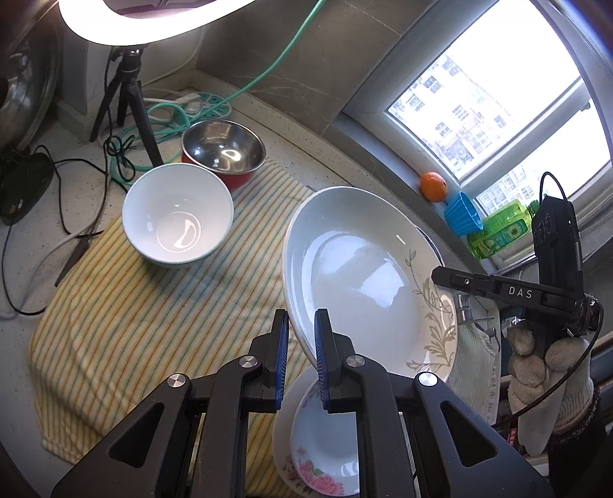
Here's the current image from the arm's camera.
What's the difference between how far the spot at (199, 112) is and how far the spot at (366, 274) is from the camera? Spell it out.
Fifteen centimetres.
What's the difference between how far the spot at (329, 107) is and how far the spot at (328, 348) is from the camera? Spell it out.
Thirty-one centimetres.
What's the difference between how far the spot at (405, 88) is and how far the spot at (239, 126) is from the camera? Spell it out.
Twelve centimetres.
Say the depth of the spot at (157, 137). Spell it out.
Thirty-one centimetres.
